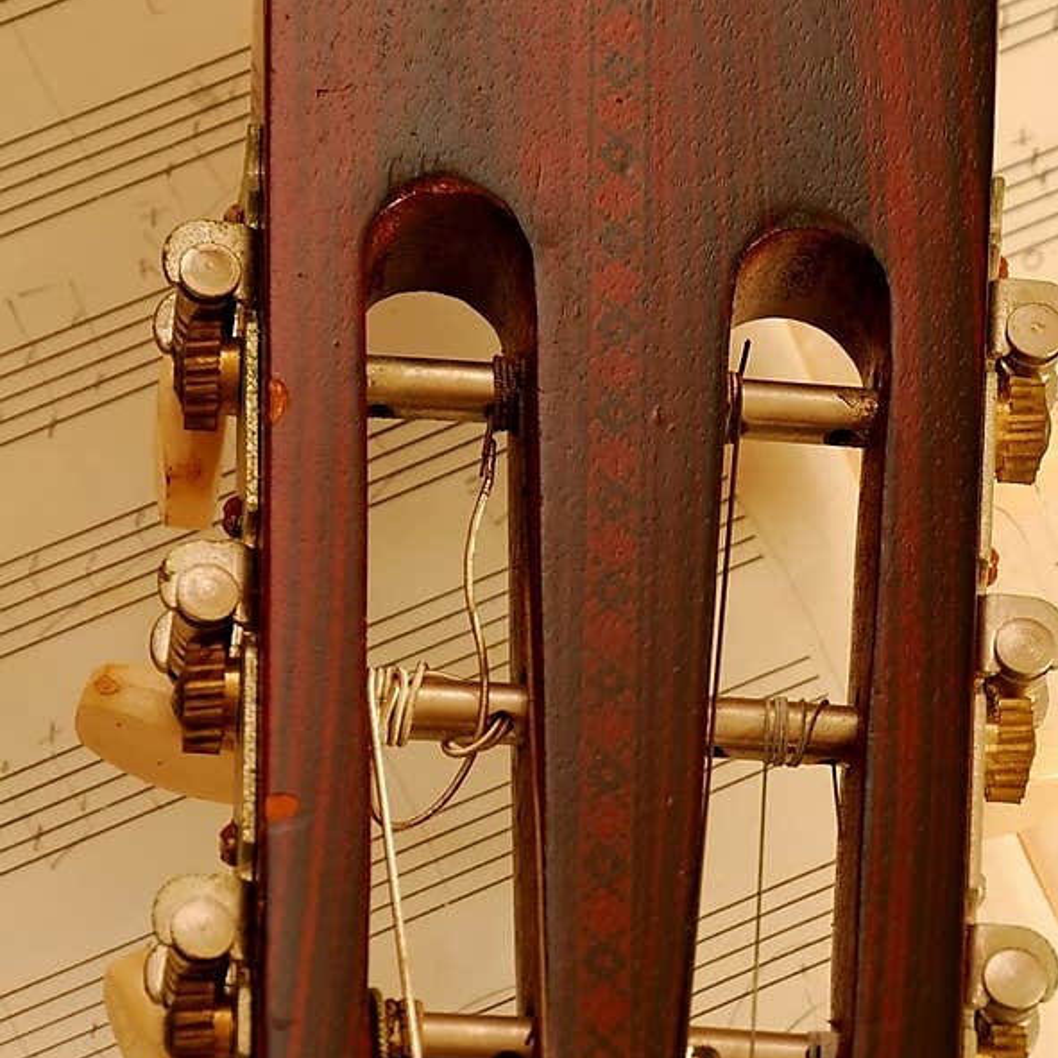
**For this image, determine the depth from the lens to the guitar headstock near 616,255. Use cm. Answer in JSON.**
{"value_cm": 34.5}

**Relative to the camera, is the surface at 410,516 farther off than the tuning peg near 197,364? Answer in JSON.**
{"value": true}

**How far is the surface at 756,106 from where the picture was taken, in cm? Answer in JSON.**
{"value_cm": 34.9}

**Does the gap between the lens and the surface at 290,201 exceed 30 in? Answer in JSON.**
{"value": false}

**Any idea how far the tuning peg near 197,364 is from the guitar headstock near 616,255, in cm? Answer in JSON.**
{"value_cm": 4.6}

